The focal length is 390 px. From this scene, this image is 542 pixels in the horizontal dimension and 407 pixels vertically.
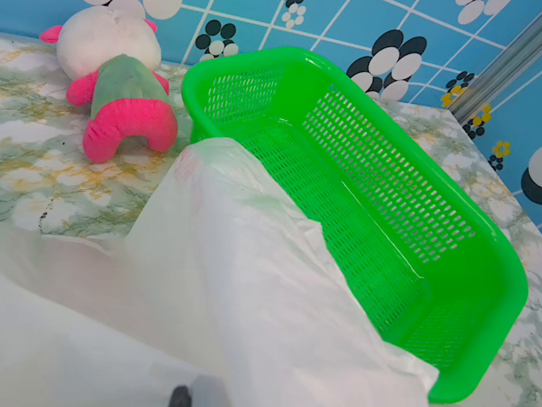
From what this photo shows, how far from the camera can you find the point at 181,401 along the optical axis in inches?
3.21

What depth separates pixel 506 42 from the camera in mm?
808

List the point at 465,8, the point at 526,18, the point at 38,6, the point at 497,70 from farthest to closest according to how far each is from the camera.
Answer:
the point at 497,70, the point at 526,18, the point at 465,8, the point at 38,6

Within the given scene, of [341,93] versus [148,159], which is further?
[341,93]

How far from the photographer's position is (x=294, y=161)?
0.550 metres

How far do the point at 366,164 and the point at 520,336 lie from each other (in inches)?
10.77

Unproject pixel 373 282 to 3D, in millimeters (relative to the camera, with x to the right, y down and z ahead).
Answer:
(113, 85, 496)

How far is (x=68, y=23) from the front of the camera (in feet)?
1.310

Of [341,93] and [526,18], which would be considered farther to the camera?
[526,18]

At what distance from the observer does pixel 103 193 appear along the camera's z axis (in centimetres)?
37.9

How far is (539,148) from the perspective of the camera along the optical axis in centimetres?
81.2

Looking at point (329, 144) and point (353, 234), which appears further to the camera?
point (329, 144)

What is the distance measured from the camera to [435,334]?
442 millimetres

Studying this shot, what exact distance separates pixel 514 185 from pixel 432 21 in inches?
13.35

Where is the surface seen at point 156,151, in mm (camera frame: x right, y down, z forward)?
(-134, -58, 434)

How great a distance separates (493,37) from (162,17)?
1.981ft

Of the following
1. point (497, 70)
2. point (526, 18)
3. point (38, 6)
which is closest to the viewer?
point (38, 6)

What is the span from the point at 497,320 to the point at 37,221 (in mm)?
435

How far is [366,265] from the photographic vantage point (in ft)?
1.658

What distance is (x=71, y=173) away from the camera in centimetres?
37.3

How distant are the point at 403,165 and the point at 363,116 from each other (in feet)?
0.247

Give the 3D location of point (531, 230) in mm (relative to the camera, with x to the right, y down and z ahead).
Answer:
(408, 40, 737)

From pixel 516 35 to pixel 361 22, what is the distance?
32.4 centimetres
